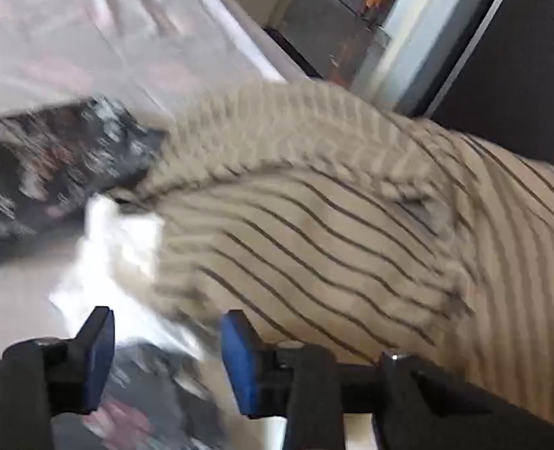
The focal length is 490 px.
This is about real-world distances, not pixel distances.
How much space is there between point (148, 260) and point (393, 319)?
0.133 m

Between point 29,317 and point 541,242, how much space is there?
0.314m

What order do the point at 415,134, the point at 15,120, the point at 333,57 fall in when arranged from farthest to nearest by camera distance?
the point at 333,57
the point at 15,120
the point at 415,134

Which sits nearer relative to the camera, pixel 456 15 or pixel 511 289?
pixel 511 289

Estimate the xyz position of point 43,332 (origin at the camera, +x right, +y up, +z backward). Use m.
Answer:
(-0.155, -0.075, -0.305)

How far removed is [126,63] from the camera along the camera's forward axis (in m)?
0.574

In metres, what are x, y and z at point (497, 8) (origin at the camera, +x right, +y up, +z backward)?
(0.739, 0.664, -1.383)

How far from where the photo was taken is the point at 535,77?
1316mm

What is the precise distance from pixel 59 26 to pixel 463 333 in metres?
0.599

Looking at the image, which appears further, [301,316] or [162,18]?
[162,18]

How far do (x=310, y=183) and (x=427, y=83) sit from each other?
154.6 centimetres

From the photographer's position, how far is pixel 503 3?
135.9 centimetres

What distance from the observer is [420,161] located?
239 mm

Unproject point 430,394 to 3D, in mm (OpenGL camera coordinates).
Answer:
(29, -30, -85)

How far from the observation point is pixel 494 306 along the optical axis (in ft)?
0.664

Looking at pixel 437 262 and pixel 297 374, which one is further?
pixel 437 262

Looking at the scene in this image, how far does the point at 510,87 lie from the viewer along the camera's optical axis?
1.389m

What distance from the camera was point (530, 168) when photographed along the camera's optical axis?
0.257 m

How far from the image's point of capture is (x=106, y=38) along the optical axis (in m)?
0.599

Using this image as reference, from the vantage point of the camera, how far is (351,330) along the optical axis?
0.200 metres

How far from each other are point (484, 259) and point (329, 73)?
2230 millimetres

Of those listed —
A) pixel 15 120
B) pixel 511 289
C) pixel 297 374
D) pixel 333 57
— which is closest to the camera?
pixel 297 374

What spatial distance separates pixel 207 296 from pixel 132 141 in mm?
288
